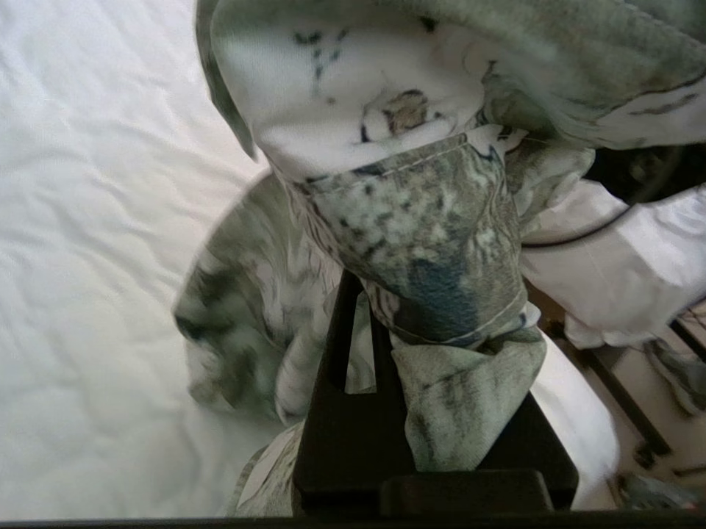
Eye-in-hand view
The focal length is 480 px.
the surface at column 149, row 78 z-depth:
63.4 centimetres.
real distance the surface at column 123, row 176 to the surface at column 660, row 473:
174.6 centimetres.
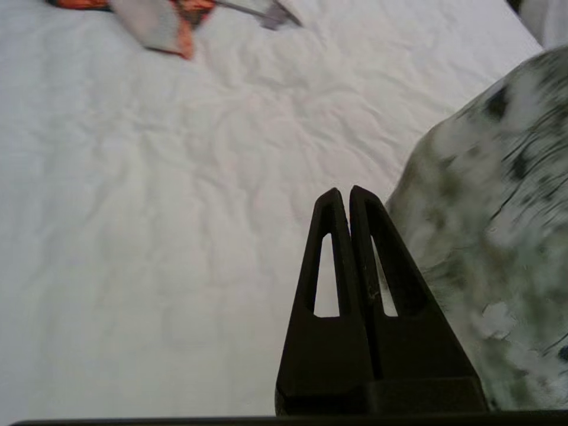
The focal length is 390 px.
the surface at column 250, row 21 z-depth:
75.4 centimetres.
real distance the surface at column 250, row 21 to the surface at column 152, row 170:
38.9 centimetres.
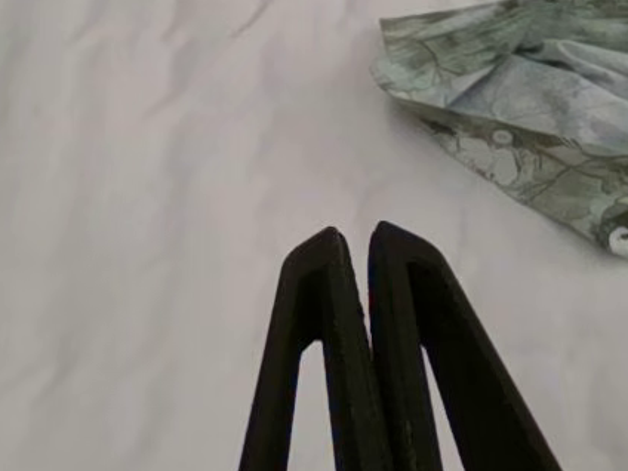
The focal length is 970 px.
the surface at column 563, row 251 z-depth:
59.5 centimetres.
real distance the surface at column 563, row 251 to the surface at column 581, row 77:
11.1 centimetres.
